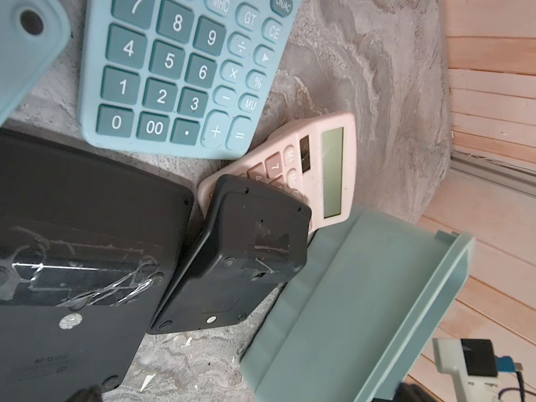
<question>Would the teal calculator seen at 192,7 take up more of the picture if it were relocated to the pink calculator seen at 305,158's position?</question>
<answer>no</answer>
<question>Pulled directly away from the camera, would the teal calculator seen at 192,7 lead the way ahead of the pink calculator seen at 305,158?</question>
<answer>no</answer>
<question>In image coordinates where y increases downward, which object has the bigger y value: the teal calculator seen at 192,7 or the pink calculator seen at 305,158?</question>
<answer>the pink calculator</answer>
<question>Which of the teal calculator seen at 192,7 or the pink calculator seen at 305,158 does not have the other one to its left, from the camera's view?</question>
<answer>the teal calculator</answer>
